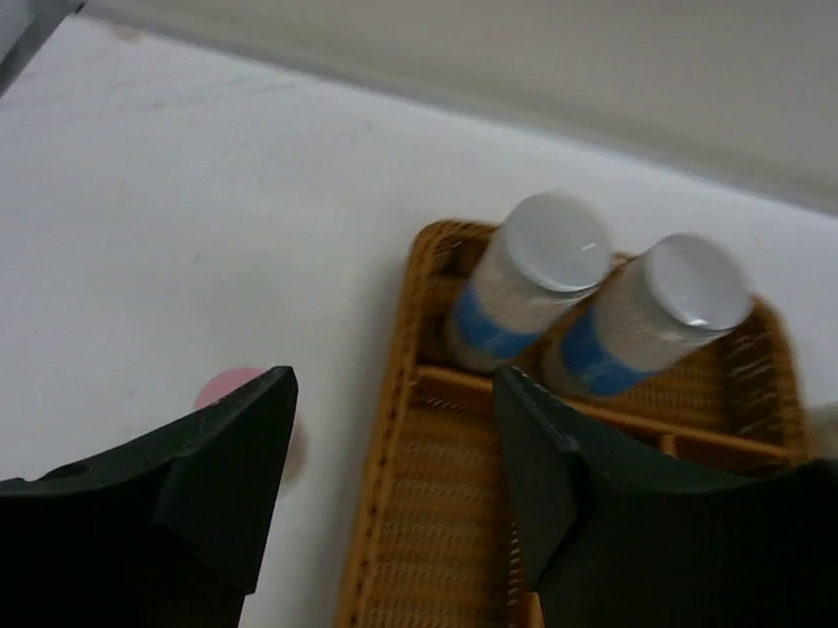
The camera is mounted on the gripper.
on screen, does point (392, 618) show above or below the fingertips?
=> Point (392, 618) appears below the fingertips in the picture.
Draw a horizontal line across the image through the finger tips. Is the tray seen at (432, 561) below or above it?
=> The tray seen at (432, 561) appears below the finger tips in the image.
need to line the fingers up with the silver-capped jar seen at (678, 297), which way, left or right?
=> To bring the tool in line with the silver-capped jar seen at (678, 297), nudge it right.
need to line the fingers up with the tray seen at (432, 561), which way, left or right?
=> To bring the tool in line with the tray seen at (432, 561), nudge it right.
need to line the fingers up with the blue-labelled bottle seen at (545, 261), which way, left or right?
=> To bring the tool in line with the blue-labelled bottle seen at (545, 261), nudge it right.
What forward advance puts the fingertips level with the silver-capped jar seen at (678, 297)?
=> In the gripper's forward direction, the gap from the tips to the silver-capped jar seen at (678, 297) measures 8.8 centimeters.
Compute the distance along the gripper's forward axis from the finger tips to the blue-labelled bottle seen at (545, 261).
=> Measured along the approach axis, the fingertips are short of the blue-labelled bottle seen at (545, 261) by 10.2 centimeters.
